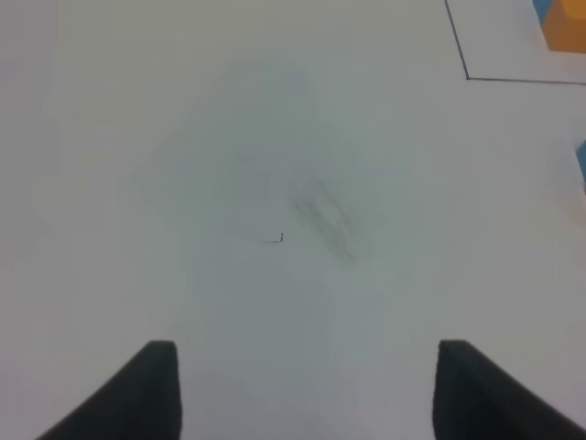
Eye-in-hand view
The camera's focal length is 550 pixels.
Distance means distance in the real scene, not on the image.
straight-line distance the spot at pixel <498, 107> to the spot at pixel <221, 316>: 30.7cm
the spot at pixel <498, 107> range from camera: 48.9cm
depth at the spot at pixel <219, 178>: 41.3cm
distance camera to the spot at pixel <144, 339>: 34.2cm
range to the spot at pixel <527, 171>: 45.2cm
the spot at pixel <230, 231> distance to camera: 39.0cm
